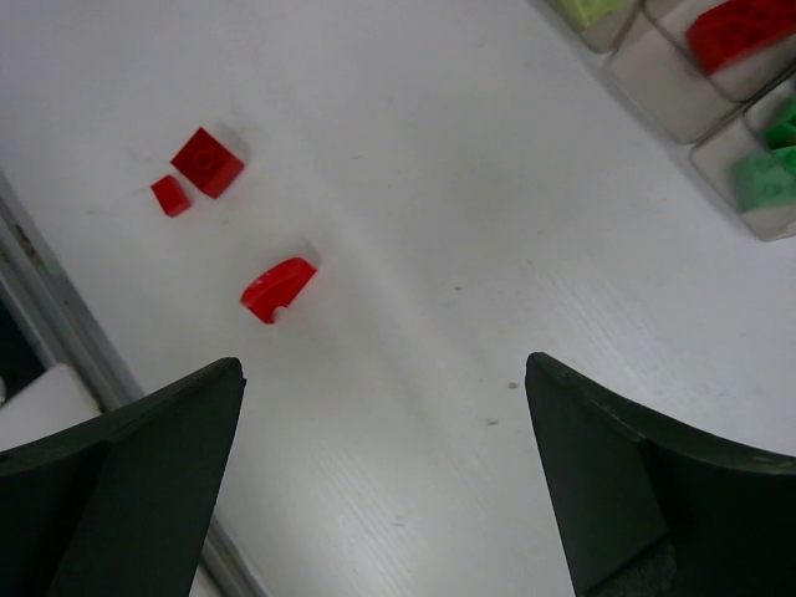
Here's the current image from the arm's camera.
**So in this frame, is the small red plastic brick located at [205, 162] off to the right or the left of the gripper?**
left

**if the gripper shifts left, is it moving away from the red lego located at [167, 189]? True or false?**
false

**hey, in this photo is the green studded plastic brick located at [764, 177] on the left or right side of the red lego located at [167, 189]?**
right

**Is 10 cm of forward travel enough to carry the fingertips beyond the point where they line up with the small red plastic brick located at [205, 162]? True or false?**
false

